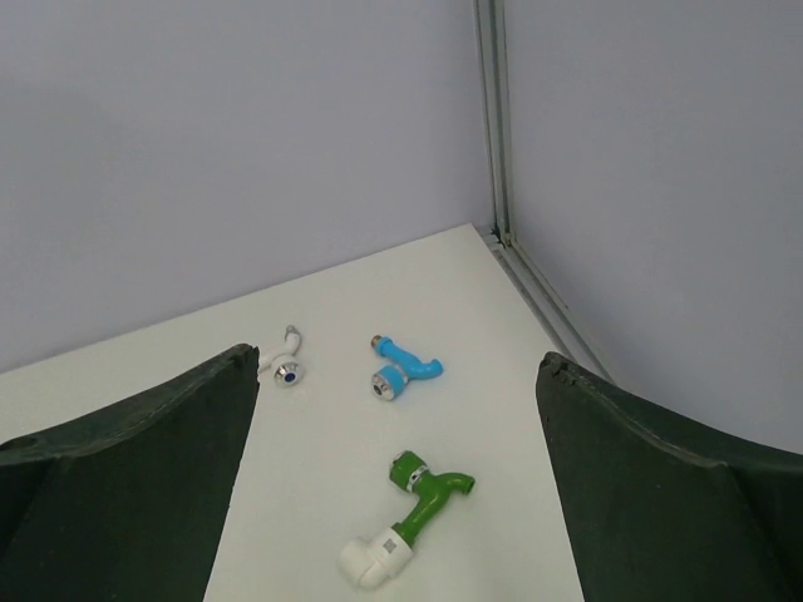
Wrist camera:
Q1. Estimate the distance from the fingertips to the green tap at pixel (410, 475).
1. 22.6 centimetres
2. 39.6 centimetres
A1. 2

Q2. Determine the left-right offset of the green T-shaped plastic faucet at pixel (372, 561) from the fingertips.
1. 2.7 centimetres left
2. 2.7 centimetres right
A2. 1

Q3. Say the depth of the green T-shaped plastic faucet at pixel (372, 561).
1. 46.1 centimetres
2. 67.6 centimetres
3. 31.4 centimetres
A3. 1

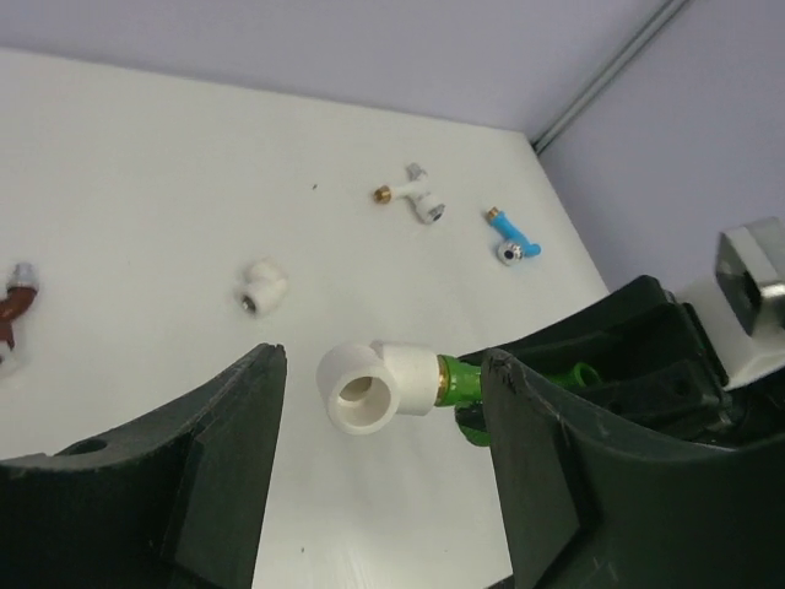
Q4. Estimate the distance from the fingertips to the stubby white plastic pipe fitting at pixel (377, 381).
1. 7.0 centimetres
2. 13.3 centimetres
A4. 1

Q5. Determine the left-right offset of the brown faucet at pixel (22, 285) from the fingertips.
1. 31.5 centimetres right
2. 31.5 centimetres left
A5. 2

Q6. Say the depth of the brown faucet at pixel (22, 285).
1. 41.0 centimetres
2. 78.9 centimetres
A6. 1

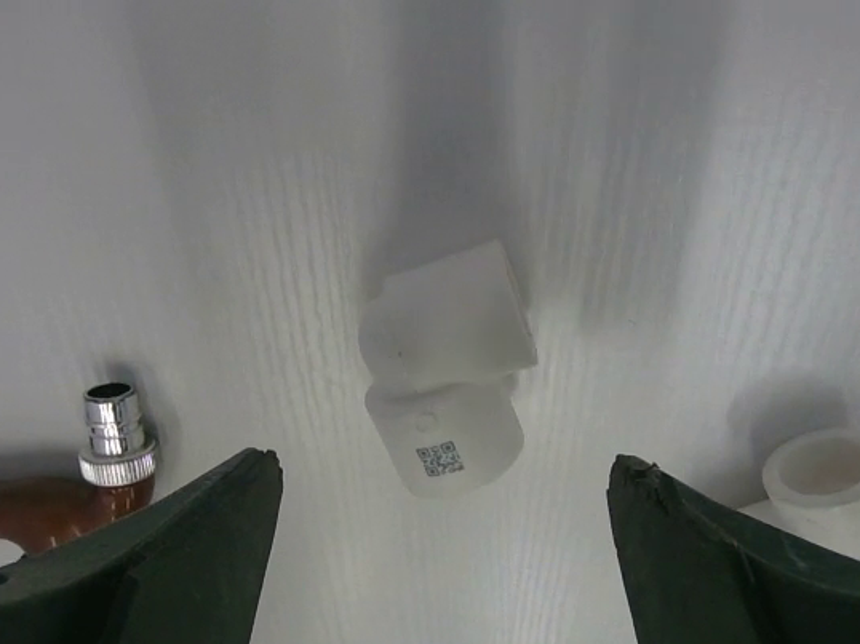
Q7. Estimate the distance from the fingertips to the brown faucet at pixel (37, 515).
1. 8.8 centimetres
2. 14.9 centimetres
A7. 2

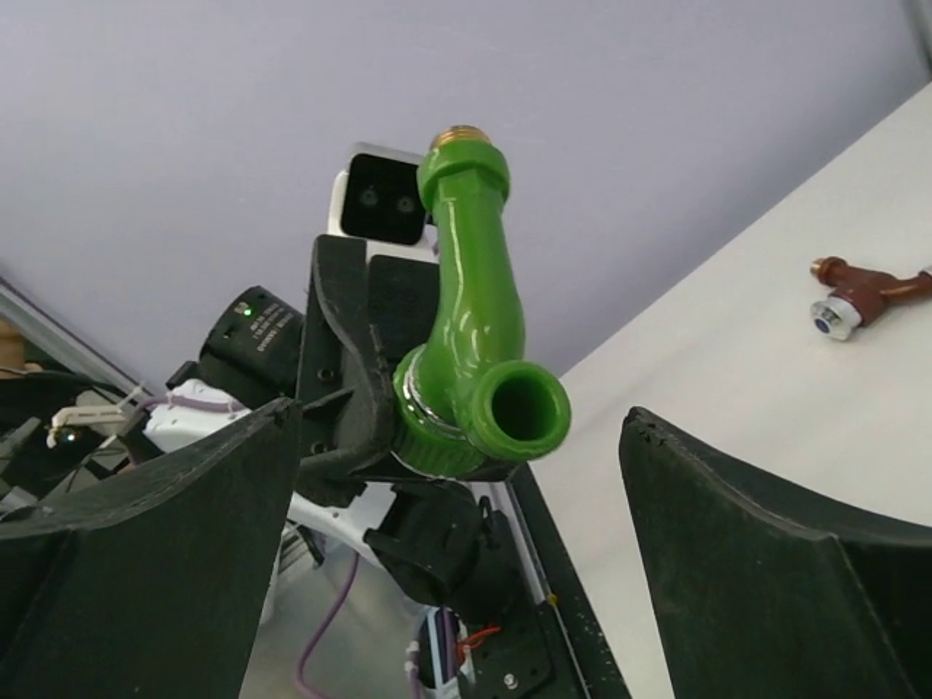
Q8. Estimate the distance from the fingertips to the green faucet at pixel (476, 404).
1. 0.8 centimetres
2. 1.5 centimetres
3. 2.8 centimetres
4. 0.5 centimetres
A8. 3

